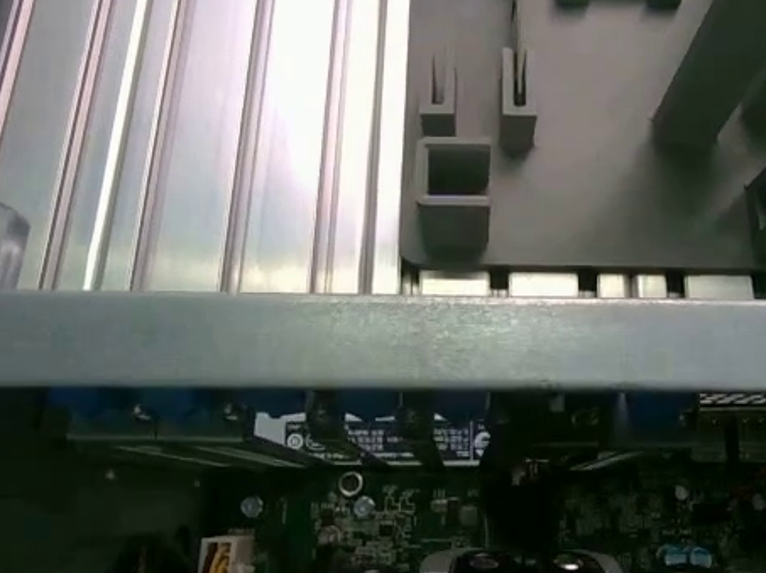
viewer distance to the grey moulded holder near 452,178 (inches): 11.3
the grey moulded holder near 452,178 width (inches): 1.1
